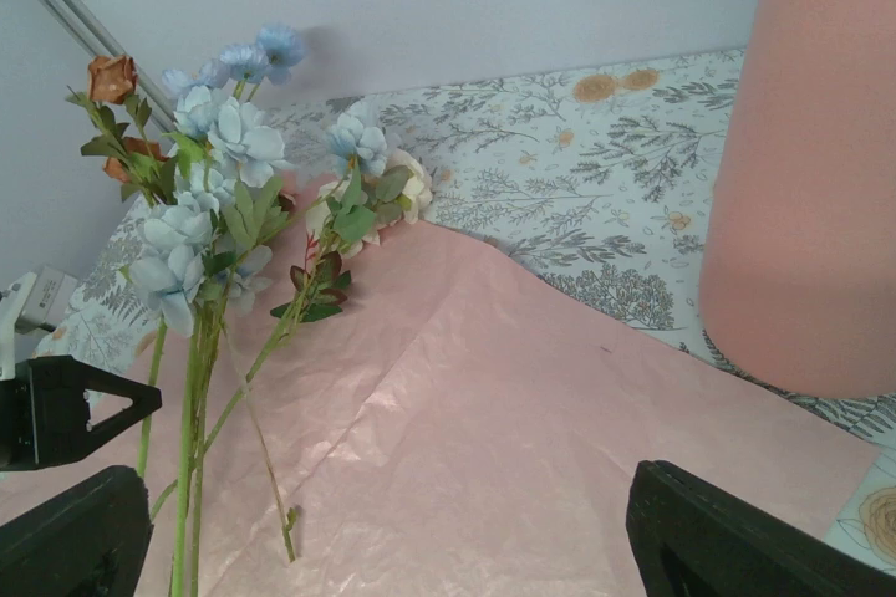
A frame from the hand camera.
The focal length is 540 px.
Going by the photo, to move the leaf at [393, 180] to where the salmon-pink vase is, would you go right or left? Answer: Right.
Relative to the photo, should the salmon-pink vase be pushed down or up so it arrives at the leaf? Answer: Up.
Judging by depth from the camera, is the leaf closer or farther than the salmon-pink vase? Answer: Farther.
